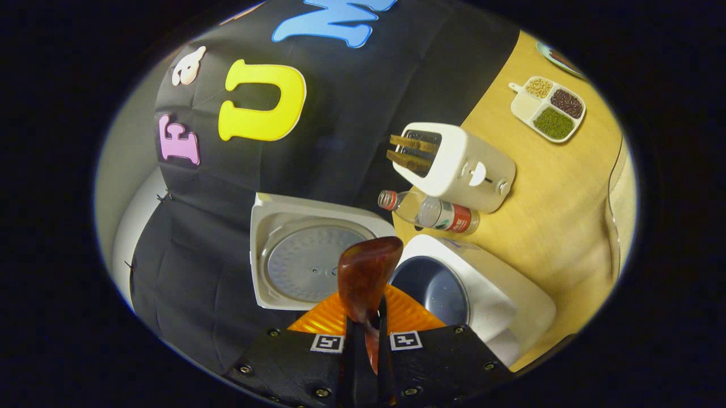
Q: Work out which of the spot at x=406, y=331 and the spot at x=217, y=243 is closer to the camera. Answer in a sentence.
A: Weighing the spot at x=406, y=331 against the spot at x=217, y=243 for camera distance, the nearer is the spot at x=406, y=331.
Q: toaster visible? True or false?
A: True.
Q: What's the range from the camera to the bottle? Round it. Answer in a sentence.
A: In camera coordinates, the bottle has a depth of 0.28m.
